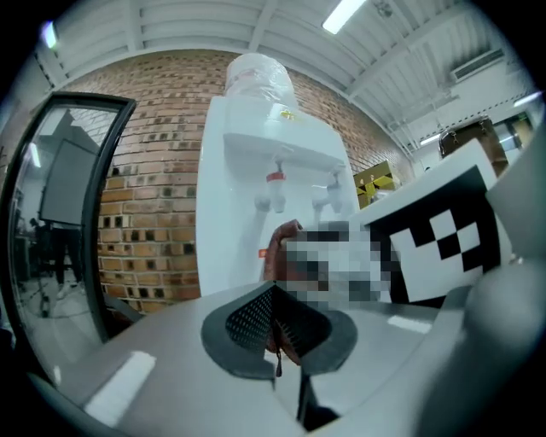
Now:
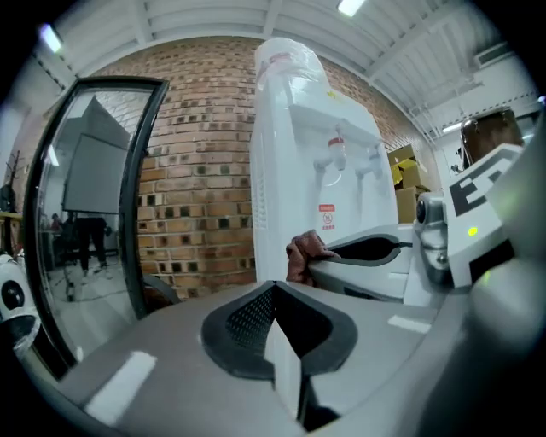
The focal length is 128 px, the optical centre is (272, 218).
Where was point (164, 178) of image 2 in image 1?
[131, 199]
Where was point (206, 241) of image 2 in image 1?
[171, 266]
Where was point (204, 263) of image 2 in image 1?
[170, 289]
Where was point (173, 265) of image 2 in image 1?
[140, 290]
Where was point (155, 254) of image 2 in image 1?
[123, 278]
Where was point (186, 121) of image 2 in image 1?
[157, 139]
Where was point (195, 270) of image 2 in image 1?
[162, 296]
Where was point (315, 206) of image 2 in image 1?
[253, 252]
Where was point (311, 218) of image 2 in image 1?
[248, 267]
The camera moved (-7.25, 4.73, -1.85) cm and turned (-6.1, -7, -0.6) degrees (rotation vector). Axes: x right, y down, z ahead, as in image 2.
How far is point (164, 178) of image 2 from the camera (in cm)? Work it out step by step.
In image 1: (131, 199)
Lens distortion: too large to triangulate
Depth ≈ 46.2 cm
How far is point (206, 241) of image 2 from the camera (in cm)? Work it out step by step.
In image 1: (171, 266)
Lens distortion: too large to triangulate
Depth ≈ 50.6 cm
